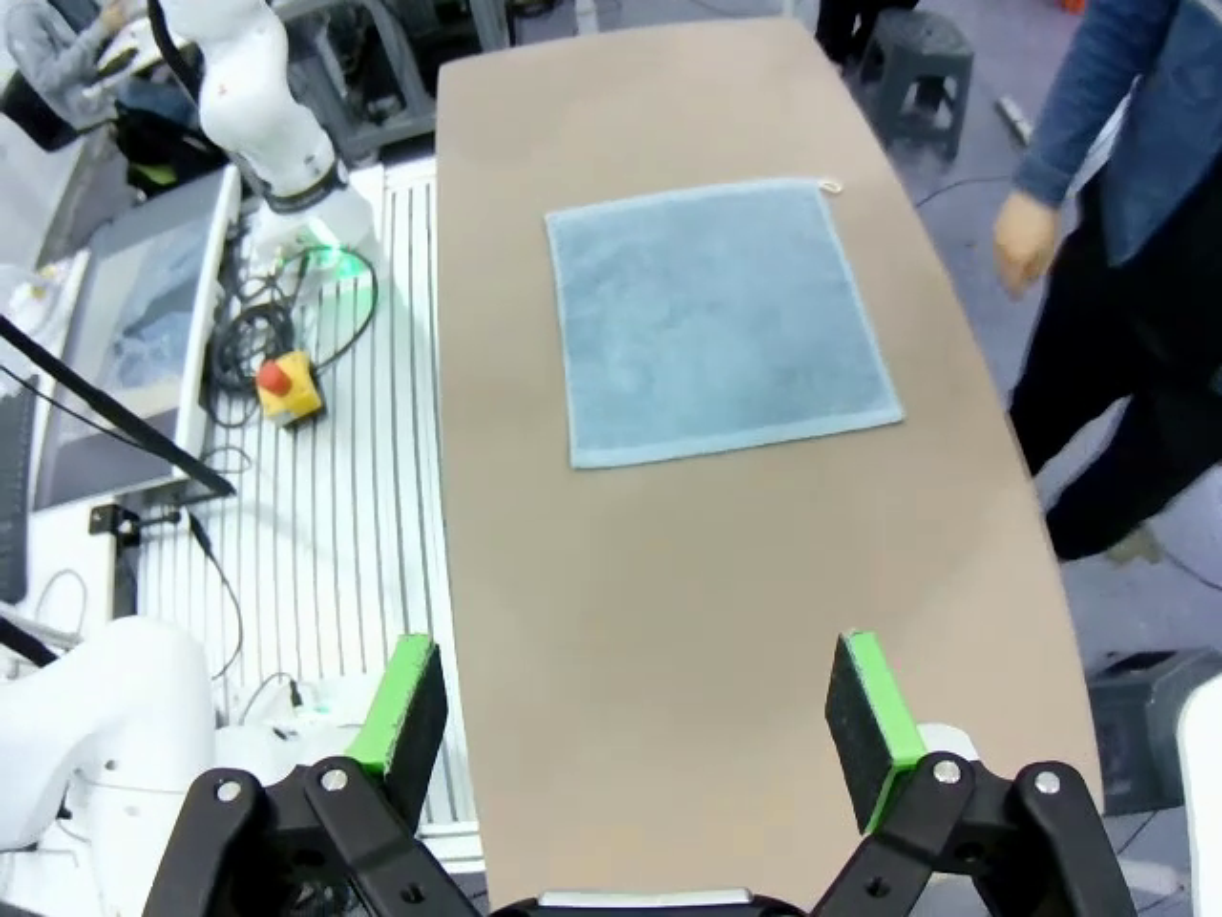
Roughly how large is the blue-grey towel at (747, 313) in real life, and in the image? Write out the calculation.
Physical size ≈ 33.4 cm
Edge pixels: (563, 341), (858, 297)
Size in the image = √((858 - 563)² + (341 - 297)²) = 298 px
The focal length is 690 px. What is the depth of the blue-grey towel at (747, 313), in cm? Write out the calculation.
Distance = focal length · physical size / size in the image = 690 · 33.4 / 298 = 77.3 cm
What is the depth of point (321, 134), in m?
0.830
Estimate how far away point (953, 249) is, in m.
1.805
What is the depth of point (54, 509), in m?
0.831
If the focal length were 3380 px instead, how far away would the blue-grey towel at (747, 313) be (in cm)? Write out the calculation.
Distance = focal length · physical size / size in the image = 3380 · 33.4 / 298 = 378.8 cm
